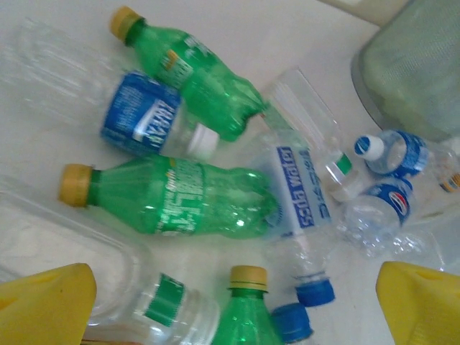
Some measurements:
Which side of the green bottle at column 248, row 313 would I tap, left or right as seen in the image, to move it closer to the green label at column 162, row 305? right
Mirror this picture across its vertical midline: is the bin at column 417, row 65 now right or left of centre? left
If the robot pushed the green bottle at column 248, row 313 sideways toward the green label at column 162, row 305, would it push to the left or right, as seen by the camera? left
